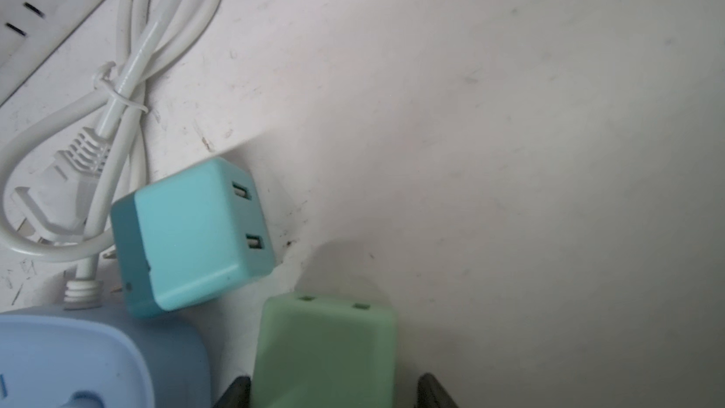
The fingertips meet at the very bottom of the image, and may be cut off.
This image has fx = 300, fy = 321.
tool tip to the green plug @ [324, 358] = 0.022 metres.
